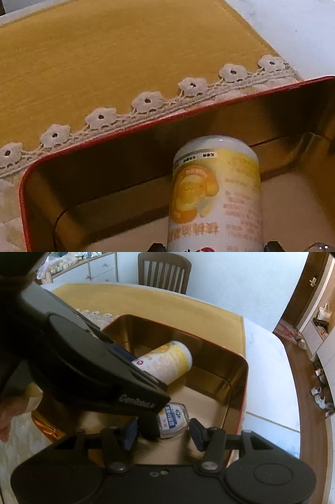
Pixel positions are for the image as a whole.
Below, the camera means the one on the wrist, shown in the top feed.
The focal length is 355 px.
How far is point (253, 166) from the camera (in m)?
0.171
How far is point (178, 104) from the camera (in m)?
0.248
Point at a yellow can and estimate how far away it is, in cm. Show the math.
Location: (216, 210)
Opposite edges: (167, 242), (263, 243)
Size in the image = sqrt((263 - 167)^2 + (243 - 242)^2) = 96 px
Physical size: about 4.0 cm
Depth = focal length * physical size / size in the image = 355 * 4.0 / 96 = 14.8 cm
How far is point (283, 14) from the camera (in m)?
0.326
